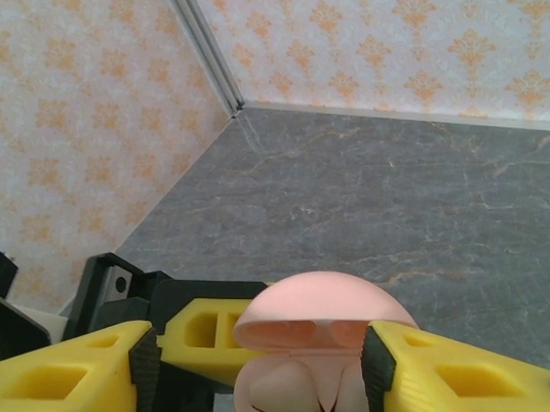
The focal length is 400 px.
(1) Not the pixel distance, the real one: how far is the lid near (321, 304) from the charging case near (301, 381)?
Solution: 2.1 centimetres.
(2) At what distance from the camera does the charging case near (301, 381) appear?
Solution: 10.5 centimetres.
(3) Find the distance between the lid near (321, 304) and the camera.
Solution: 10.1 centimetres.
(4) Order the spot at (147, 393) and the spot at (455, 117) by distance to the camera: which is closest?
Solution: The spot at (147, 393).
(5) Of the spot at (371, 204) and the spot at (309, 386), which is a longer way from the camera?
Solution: The spot at (371, 204).
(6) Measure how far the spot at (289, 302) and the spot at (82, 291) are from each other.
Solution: 8.6 centimetres.
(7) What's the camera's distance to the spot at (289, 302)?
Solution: 10.3 centimetres.
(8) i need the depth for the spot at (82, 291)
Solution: 14.5 centimetres.
